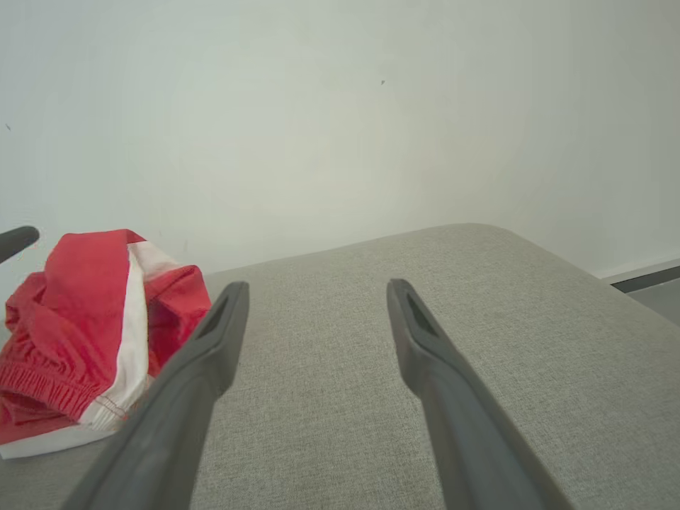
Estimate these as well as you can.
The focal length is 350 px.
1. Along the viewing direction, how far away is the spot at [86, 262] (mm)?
roughly 236 mm
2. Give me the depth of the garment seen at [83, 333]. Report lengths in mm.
roughly 210 mm
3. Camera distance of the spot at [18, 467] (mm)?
roughly 213 mm
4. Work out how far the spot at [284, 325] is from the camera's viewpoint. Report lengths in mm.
roughly 320 mm
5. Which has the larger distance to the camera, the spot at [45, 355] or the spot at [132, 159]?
the spot at [132, 159]
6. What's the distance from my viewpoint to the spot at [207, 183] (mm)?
roughly 581 mm
